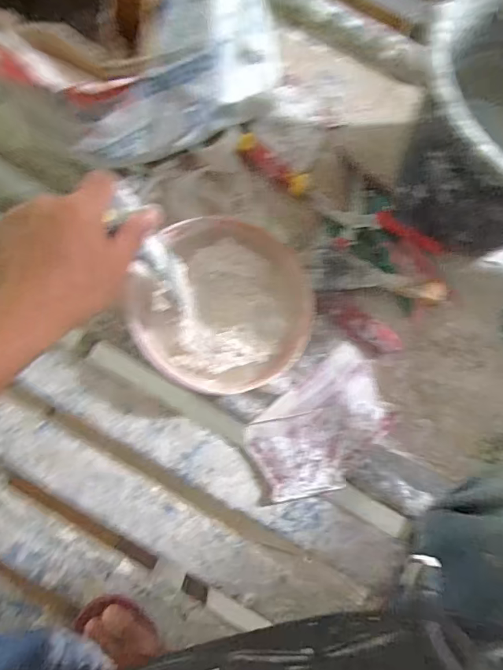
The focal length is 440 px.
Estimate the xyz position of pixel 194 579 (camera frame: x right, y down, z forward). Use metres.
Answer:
(-0.069, 0.297, 0.537)

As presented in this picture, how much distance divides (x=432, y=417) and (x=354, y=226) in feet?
0.870

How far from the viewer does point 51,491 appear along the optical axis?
55.3 centimetres

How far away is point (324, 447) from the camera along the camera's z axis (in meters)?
0.545

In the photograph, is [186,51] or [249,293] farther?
[249,293]

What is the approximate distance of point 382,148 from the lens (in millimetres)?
585

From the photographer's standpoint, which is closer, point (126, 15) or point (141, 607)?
point (126, 15)

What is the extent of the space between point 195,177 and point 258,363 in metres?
0.248

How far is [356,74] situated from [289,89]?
9.6 centimetres

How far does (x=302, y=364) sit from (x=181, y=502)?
228 millimetres

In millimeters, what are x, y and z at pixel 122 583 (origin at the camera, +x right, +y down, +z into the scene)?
(-156, 300, 533)

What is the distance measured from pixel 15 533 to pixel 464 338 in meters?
0.609

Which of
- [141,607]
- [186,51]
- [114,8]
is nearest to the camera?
[114,8]

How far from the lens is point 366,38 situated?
616 mm

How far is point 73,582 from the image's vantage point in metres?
0.534

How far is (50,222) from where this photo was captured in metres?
0.290

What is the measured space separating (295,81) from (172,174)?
0.758 ft

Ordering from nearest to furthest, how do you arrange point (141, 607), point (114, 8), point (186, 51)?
point (114, 8) → point (186, 51) → point (141, 607)

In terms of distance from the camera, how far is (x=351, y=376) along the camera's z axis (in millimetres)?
564

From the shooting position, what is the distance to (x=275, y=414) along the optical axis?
0.548m

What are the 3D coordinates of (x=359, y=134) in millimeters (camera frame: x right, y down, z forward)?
(145, -269, 591)

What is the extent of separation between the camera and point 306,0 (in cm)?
61.7

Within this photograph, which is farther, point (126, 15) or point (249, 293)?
point (249, 293)
